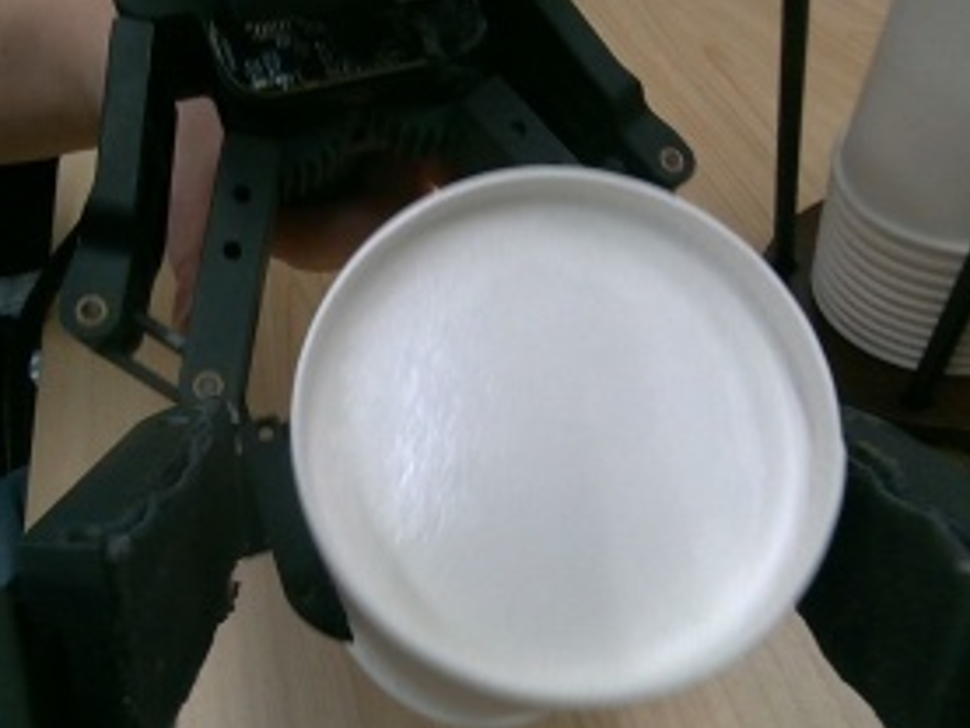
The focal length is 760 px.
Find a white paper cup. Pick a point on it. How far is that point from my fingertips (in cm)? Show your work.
Where the fingertips would meet: pixel (499, 446), depth ≈ 11.2 cm
White paper cup: pixel (569, 446), depth ≈ 7.7 cm
Forward = object depth - fingertip depth = 7.7 - 11.2 = -3.5 cm
Right of the fingertips ≈ 0.4 cm
Down from the fingertips ≈ -0.2 cm
Straight-line distance = √(forward² + right² + down²) = √((-3.5)² + 0.4² + (-0.2)²) = 3.5 cm
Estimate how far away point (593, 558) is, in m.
0.07
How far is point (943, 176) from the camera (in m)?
0.18
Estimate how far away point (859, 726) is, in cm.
18.7
